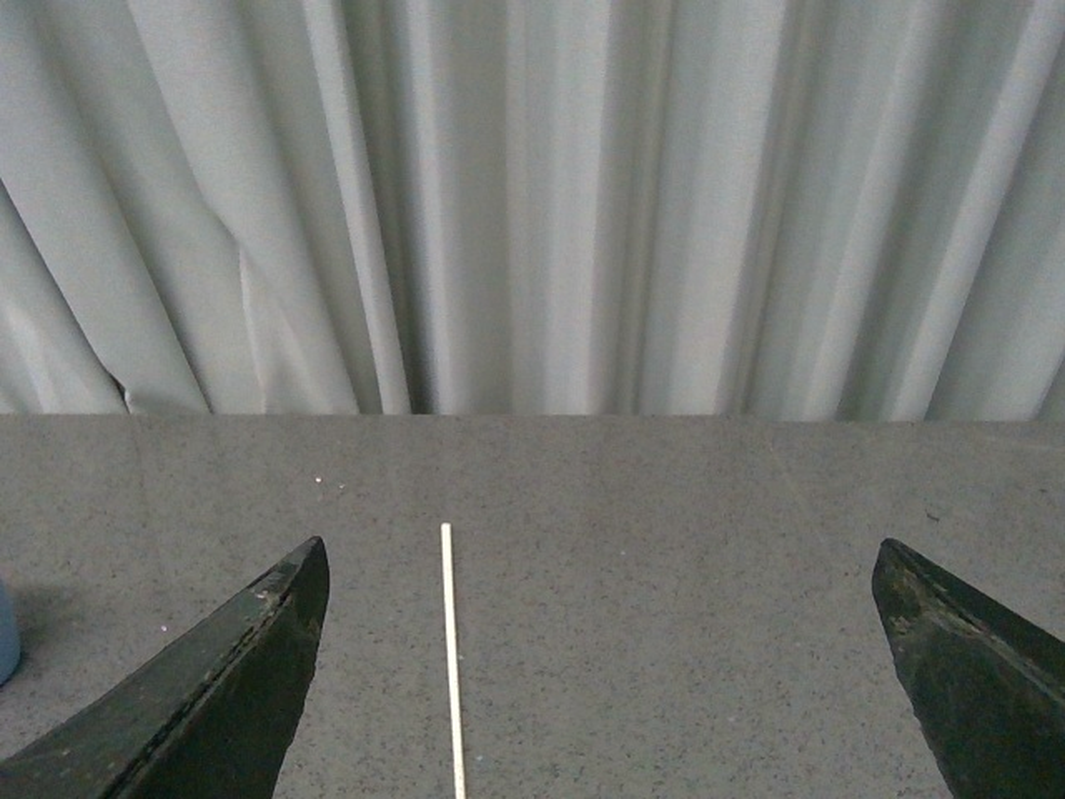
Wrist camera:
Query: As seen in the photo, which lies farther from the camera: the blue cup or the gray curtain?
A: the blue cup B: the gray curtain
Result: B
